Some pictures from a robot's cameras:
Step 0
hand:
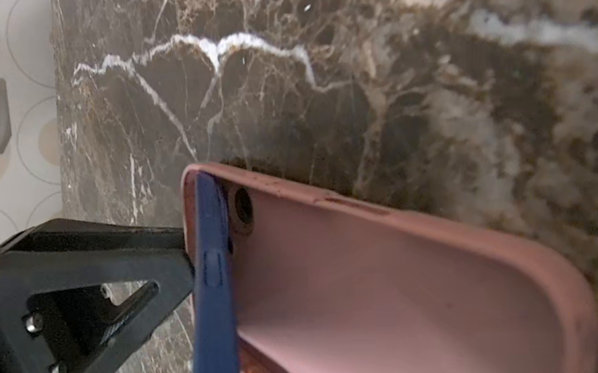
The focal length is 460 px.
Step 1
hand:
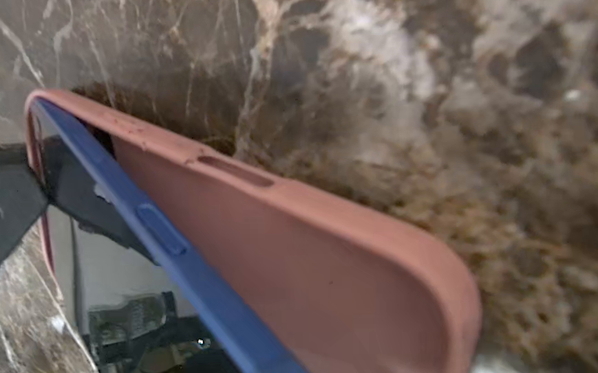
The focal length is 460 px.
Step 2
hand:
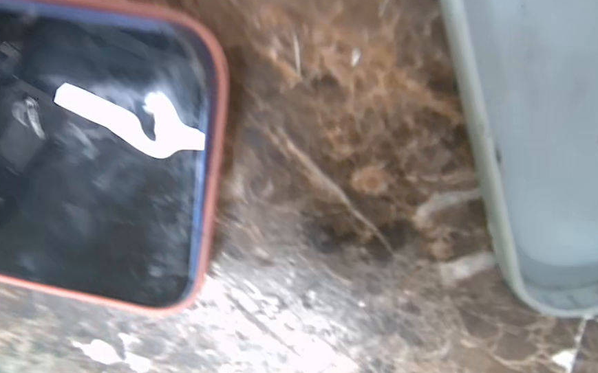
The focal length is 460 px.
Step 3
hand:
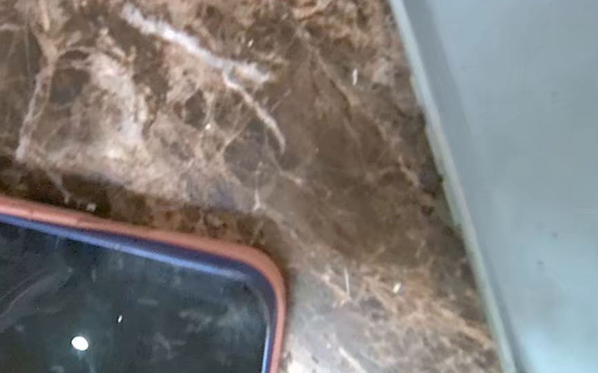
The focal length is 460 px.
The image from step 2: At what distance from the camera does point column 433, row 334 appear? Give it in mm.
131 mm
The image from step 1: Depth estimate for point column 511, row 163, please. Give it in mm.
81 mm
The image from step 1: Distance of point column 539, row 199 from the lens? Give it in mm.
80 mm
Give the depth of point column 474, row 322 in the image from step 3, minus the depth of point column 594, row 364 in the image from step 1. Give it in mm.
52 mm
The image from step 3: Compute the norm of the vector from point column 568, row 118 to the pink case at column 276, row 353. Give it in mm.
92 mm
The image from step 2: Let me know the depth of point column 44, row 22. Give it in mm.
98 mm
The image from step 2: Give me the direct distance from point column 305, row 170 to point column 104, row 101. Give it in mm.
52 mm
